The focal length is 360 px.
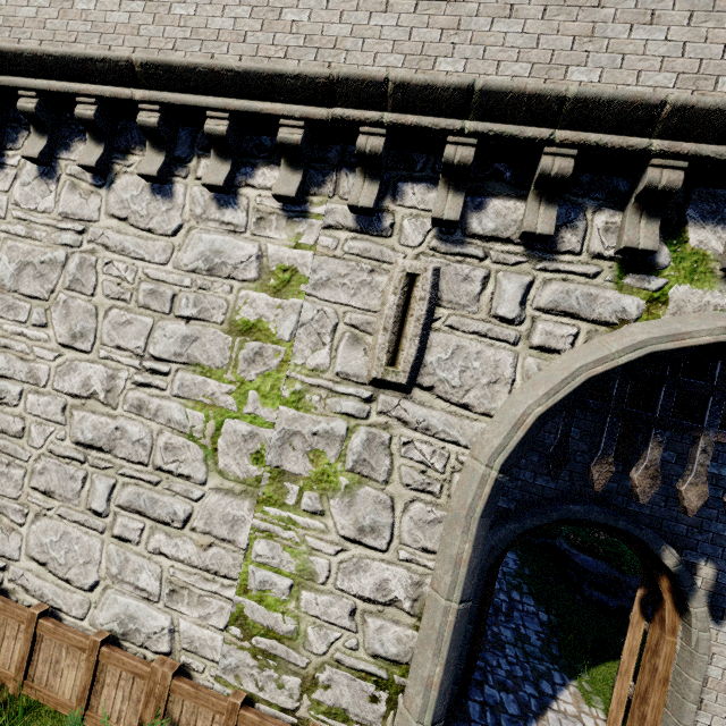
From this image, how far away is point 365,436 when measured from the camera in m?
4.34

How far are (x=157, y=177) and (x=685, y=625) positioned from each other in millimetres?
10347

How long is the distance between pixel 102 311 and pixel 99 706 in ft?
17.0

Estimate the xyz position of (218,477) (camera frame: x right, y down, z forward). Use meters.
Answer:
(-1.87, 1.48, 4.70)

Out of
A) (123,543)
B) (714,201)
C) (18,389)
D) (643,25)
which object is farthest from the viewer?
(18,389)

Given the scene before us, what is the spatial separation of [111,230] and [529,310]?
18.7 ft

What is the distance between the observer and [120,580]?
4.90 m

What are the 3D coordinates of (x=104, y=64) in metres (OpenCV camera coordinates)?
(-3.33, -3.85, 4.68)

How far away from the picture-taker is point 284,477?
4504 millimetres

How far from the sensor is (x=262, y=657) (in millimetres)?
4461

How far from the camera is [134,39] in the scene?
15.2 ft

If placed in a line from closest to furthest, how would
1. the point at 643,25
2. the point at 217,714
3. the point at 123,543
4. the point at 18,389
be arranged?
the point at 643,25 → the point at 217,714 → the point at 123,543 → the point at 18,389

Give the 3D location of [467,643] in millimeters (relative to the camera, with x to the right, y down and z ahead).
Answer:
(1783, 4771, 6168)

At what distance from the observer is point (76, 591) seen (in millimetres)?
5016

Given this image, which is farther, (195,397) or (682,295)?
(195,397)

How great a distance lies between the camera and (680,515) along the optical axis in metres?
5.91

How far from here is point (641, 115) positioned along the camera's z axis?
3.51 metres

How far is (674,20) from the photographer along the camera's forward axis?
3.46 meters

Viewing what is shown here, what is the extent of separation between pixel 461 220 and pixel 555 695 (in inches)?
350

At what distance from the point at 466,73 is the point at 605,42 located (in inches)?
52.0

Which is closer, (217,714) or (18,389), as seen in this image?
(217,714)

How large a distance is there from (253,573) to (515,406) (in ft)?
12.3

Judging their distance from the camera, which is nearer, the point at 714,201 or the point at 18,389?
the point at 714,201
